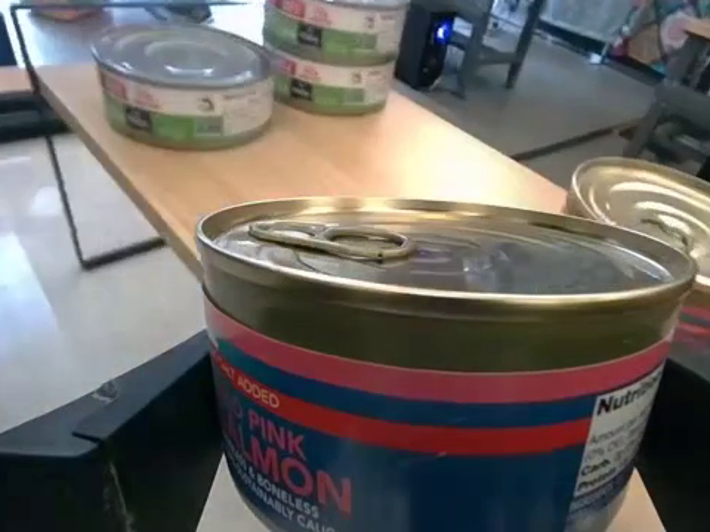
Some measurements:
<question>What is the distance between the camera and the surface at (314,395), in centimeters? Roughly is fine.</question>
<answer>6 cm</answer>
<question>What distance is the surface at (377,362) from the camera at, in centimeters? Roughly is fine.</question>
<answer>6 cm</answer>
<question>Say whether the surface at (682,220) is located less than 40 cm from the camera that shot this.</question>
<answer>yes</answer>
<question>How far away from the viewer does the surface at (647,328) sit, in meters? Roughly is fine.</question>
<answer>0.06 m</answer>
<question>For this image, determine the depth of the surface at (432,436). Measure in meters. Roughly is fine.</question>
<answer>0.06 m</answer>
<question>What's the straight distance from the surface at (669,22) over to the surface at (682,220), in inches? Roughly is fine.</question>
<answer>165 in</answer>
